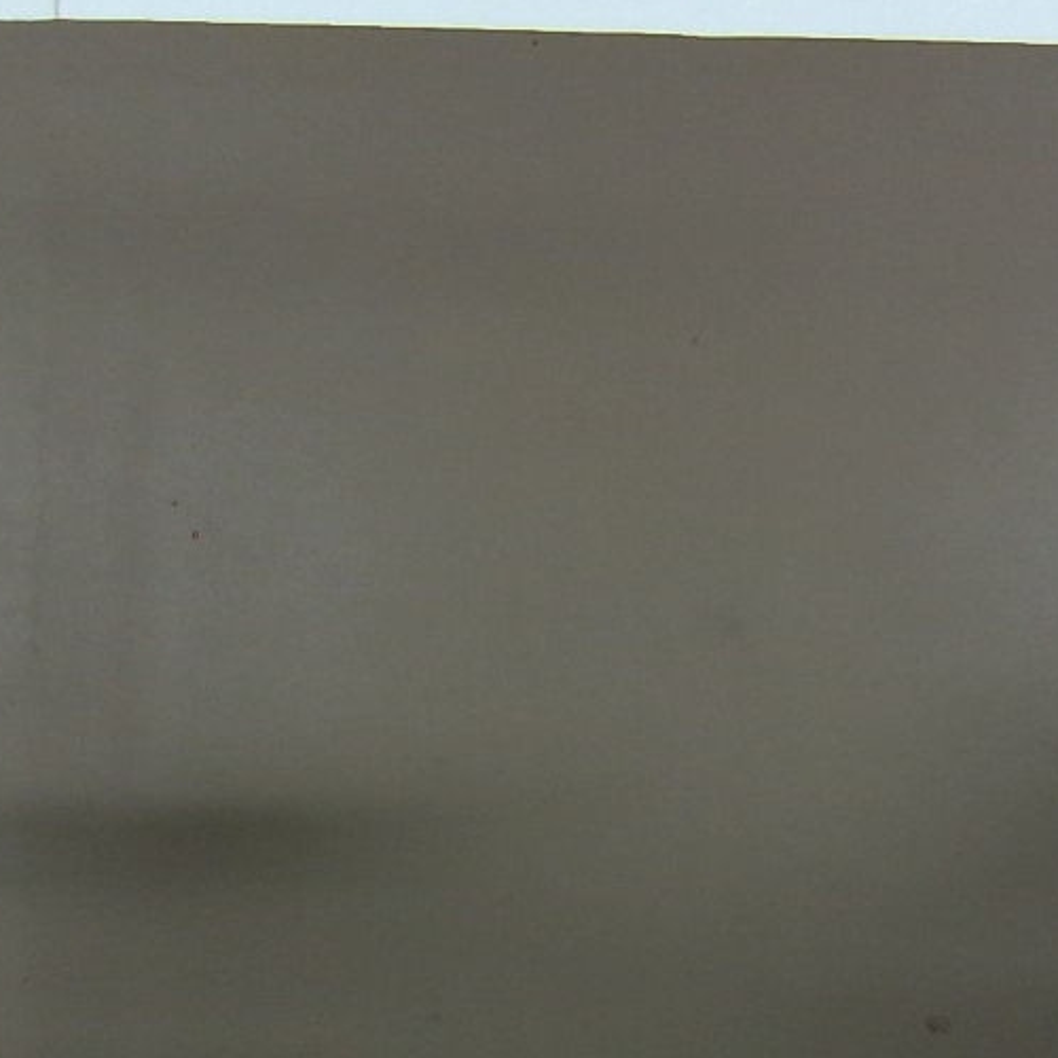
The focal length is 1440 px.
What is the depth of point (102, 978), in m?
0.835
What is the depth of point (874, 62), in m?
0.883
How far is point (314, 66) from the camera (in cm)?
88.0
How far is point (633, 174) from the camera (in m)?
0.880
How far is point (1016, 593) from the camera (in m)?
0.861
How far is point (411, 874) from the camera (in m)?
0.842
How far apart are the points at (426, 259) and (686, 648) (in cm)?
28.8
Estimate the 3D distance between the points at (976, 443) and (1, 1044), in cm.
66.9
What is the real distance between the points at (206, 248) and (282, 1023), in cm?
46.8
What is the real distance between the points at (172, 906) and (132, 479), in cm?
25.6
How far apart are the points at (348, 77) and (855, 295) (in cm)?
33.8
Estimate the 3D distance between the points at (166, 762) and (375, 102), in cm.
42.0
